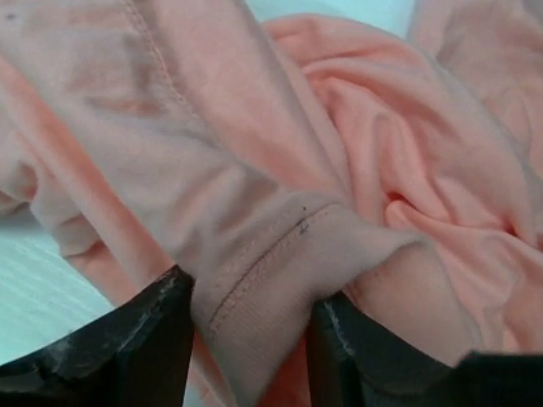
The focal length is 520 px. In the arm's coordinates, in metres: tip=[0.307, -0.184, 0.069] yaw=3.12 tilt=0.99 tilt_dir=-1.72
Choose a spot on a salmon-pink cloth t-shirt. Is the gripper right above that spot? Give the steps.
Salmon-pink cloth t-shirt: at (58, 58)
Where the gripper would land: (247, 280)
Offset right in the image ≈ -0.050 m
Offset up in the image ≈ 0.055 m
Image right, in the arm's axes = (cos(yaw), sin(yaw)) = (cos(3.12), sin(3.12)) = (-1.000, 0.022)
Image up, in the arm's axes = (-sin(yaw), cos(yaw)) = (-0.022, -1.000)
Move = offset right × image right + offset up × image up = -0.050 × (-1.000, 0.022) + 0.055 × (-0.022, -1.000) = (0.049, -0.056) m
New position = tip + move = (0.307, -0.184) + (0.049, -0.056) = (0.356, -0.240) m
Distance to move = √(0.049² + (-0.056)²) = 0.074 m
Lined up (within 0.02 m)? 0.074 ≥ 0.02, so no
